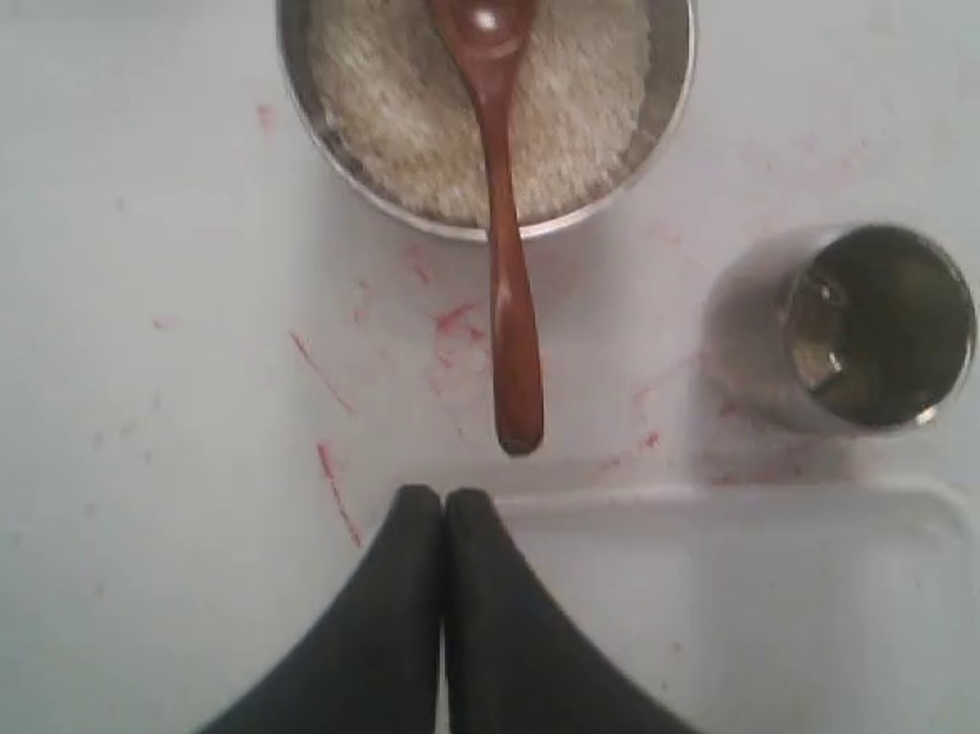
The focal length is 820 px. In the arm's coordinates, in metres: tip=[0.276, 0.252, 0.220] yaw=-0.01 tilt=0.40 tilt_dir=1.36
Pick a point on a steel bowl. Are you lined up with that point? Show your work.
Steel bowl: pixel (666, 34)
Going straight down, the gripper lands at: (386, 460)
Offset right in the picture ≈ 0.091 m
Offset up in the picture ≈ 0.152 m
Picture right, in the arm's axes = (cos(yaw), sin(yaw)) = (cos(-0.01), sin(-0.01)) = (1.000, -0.010)
Picture up, in the arm's axes = (-sin(yaw), cos(yaw)) = (0.010, 1.000)
Move = offset right × picture right + offset up × picture up = 0.091 × (1.000, -0.010) + 0.152 × (0.010, 1.000) = (0.093, 0.151) m
Target = tip + move = (0.276, 0.252) + (0.093, 0.151) = (0.369, 0.403) m
Distance to move = √(0.093² + 0.151²) = 0.177 m
Lined up (within 0.02 m)? 0.177 ≥ 0.02, so no
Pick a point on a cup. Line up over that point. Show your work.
Cup: pixel (840, 326)
Going straight down, the gripper lands at: (386, 460)
Offset right in the picture ≈ 0.184 m
Offset up in the picture ≈ 0.058 m
Picture right, in the arm's axes = (cos(yaw), sin(yaw)) = (cos(-0.01), sin(-0.01)) = (1.000, -0.010)
Picture up, in the arm's axes = (-sin(yaw), cos(yaw)) = (0.010, 1.000)
Move = offset right × picture right + offset up × picture up = 0.184 × (1.000, -0.010) + 0.058 × (0.010, 1.000) = (0.185, 0.056) m
Target = tip + move = (0.276, 0.252) + (0.185, 0.056) = (0.461, 0.308) m
Distance to move = √(0.185² + 0.056²) = 0.193 m
Already lined up (within 0.02 m)? 0.193 ≥ 0.02, so no
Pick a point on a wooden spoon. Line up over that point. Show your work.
Wooden spoon: pixel (484, 32)
Going straight down, the gripper lands at: (386, 460)
Offset right in the picture ≈ 0.029 m
Offset up in the picture ≈ 0.153 m
Picture right, in the arm's axes = (cos(yaw), sin(yaw)) = (cos(-0.01), sin(-0.01)) = (1.000, -0.010)
Picture up, in the arm's axes = (-sin(yaw), cos(yaw)) = (0.010, 1.000)
Move = offset right × picture right + offset up × picture up = 0.029 × (1.000, -0.010) + 0.153 × (0.010, 1.000) = (0.031, 0.153) m
Target = tip + move = (0.276, 0.252) + (0.031, 0.153) = (0.307, 0.405) m
Distance to move = √(0.031² + 0.153²) = 0.156 m
Already lined up (within 0.02 m)? 0.156 ≥ 0.02, so no
